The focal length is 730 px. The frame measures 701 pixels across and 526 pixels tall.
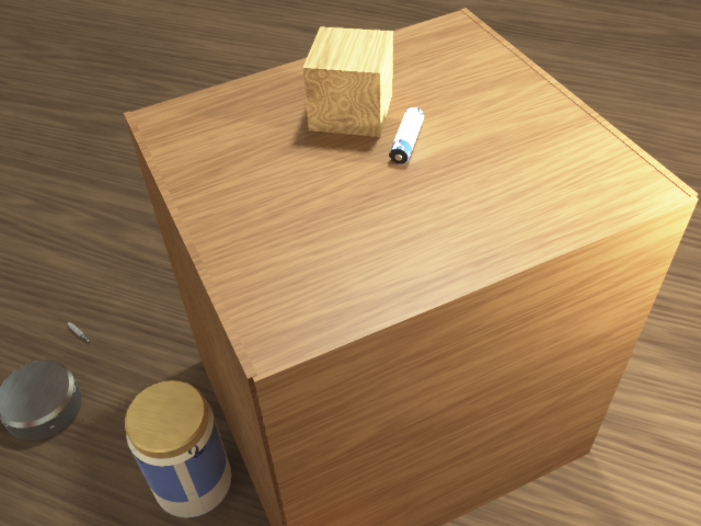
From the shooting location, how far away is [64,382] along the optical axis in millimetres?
776

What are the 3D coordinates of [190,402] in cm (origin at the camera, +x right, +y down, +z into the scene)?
(-14.2, 12.3, 64.3)

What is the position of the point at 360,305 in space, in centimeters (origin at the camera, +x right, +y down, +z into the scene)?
(0.6, 2.5, 44.0)

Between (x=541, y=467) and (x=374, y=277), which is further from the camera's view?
(x=541, y=467)

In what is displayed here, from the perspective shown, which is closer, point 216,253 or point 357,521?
point 216,253

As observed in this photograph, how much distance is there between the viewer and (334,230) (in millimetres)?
483

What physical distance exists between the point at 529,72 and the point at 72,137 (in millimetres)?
783

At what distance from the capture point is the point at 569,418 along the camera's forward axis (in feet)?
2.150

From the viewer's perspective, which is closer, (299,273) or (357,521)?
(299,273)

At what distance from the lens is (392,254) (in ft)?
1.530

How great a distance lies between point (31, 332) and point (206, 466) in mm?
346

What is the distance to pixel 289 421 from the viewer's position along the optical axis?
1.475 feet

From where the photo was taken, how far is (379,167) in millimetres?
524

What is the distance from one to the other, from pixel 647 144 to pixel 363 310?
776 mm

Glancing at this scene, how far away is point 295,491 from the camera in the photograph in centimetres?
51.6

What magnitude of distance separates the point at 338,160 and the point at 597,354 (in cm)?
25.6

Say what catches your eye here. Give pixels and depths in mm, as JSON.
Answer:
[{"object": "can", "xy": [37, 400], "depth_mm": 762}, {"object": "cube", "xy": [348, 81], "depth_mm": 516}, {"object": "jar", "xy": [179, 448], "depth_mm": 616}, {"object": "battery", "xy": [406, 136], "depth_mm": 524}]

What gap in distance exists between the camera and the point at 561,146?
53.2 centimetres
